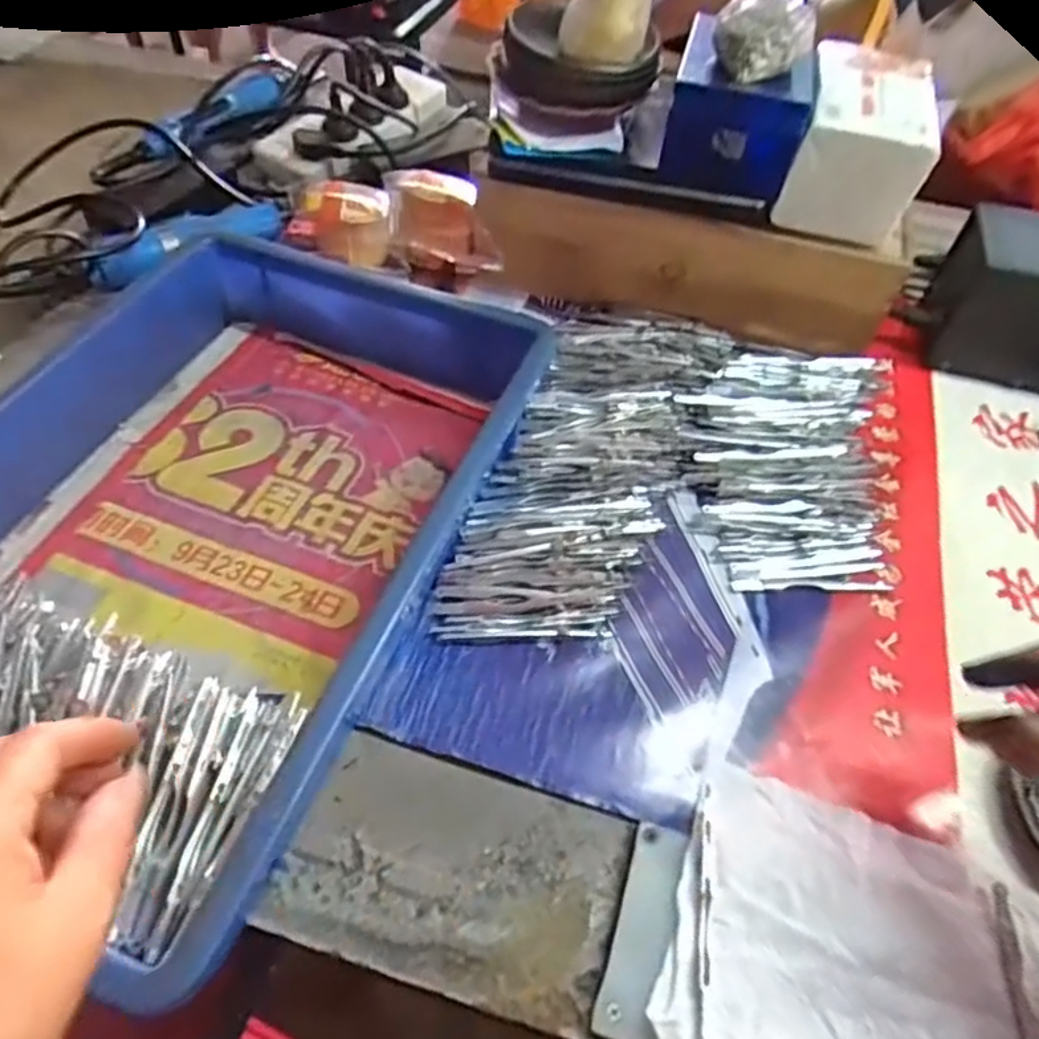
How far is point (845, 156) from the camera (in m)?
0.524
